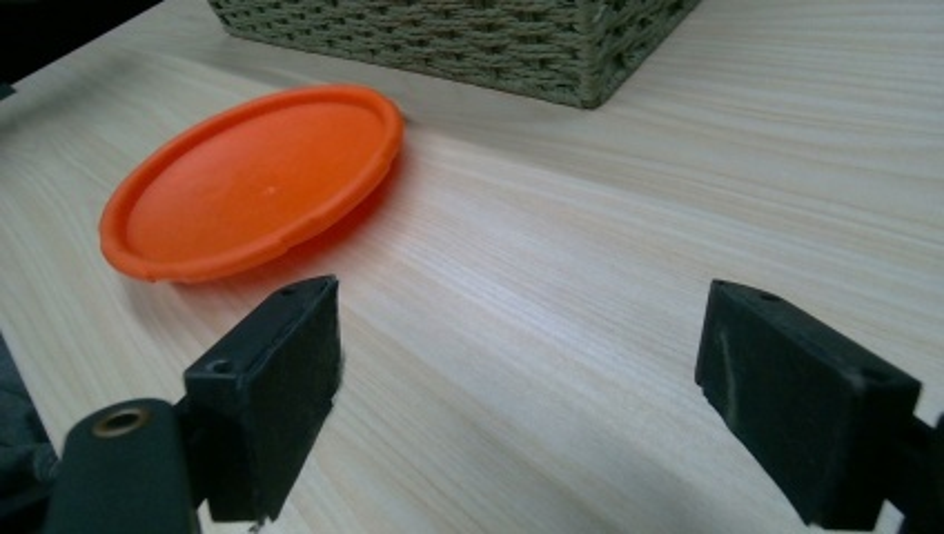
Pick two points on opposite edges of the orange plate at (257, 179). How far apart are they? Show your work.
Physical size: about 14.8 cm
Edges: (105, 256), (398, 110)
Size in pixels = sqrt((398 - 105)^2 + (256 - 110)^2) = 327 px
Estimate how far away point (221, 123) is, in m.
0.28
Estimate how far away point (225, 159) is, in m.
0.27
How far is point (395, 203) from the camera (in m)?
0.22
